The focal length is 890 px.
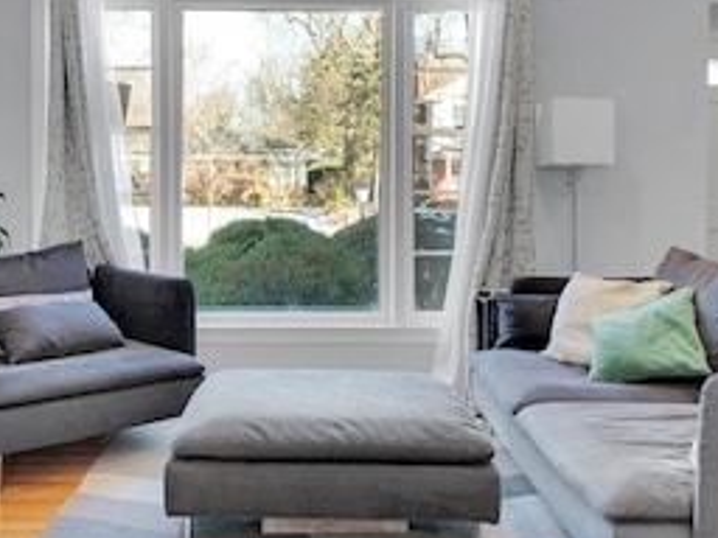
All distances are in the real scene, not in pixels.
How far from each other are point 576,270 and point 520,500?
1777mm

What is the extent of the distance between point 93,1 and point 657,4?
293 cm

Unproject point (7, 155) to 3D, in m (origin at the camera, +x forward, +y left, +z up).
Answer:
(4.46, 1.83, 0.59)

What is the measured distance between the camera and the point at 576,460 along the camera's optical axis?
2.55 meters

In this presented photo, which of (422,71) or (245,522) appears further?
(422,71)

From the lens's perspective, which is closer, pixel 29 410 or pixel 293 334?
pixel 29 410

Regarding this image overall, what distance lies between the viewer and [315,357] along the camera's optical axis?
472 cm

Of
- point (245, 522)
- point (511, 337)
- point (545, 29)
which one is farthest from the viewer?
point (545, 29)

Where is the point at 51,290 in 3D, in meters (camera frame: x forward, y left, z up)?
(3.87, 1.36, -0.09)

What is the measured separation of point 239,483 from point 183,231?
224 cm

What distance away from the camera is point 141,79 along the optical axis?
180 inches

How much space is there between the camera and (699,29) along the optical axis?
474 cm

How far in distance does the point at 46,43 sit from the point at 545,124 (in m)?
2.60

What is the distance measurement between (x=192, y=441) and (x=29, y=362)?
1.14 m

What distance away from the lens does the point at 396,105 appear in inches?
183

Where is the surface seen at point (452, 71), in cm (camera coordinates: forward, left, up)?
(471, -49, 106)

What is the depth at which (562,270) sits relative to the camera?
481 centimetres

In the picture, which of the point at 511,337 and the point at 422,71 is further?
the point at 422,71

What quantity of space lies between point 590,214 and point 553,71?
0.78 m

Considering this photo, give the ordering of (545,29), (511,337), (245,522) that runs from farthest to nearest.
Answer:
1. (545,29)
2. (511,337)
3. (245,522)

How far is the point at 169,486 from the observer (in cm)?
266

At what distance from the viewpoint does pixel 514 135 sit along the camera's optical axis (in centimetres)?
460

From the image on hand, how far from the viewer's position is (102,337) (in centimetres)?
375
